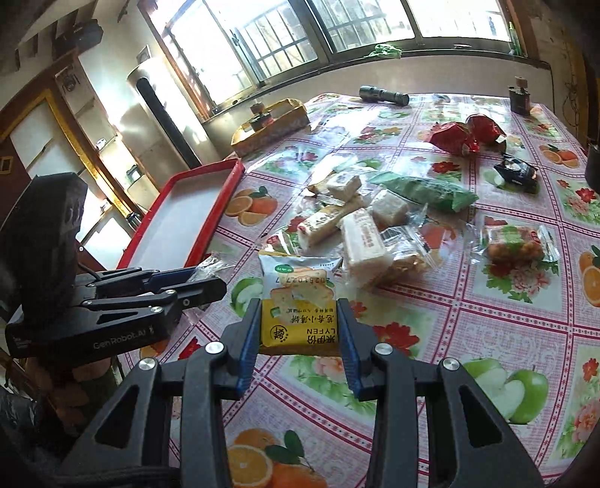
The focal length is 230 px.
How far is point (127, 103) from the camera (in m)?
1.367
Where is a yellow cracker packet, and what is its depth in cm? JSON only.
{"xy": [299, 322], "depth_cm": 11.0}
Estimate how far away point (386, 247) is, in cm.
18.7
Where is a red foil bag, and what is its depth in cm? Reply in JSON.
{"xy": [453, 137], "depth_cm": 24.1}
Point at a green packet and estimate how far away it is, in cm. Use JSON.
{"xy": [446, 197], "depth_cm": 19.4}
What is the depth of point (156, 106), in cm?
140.3
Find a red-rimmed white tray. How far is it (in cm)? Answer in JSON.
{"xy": [173, 236], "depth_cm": 36.3}
